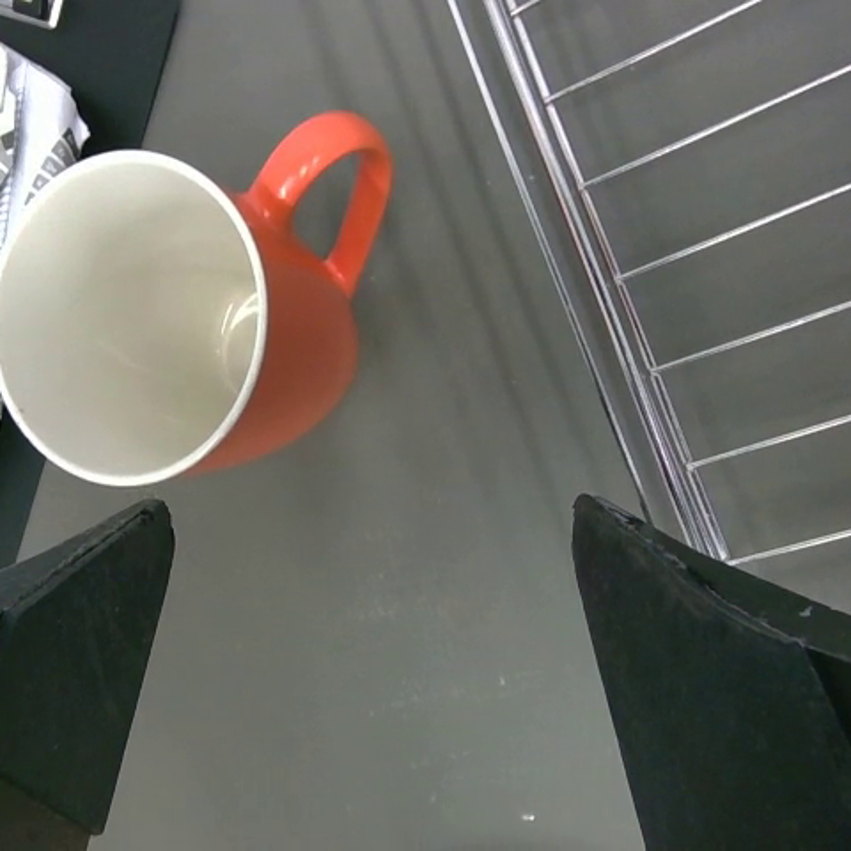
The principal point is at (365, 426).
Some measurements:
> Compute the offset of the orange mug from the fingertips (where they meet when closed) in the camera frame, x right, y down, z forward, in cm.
(-7.0, -5.1, 9.7)
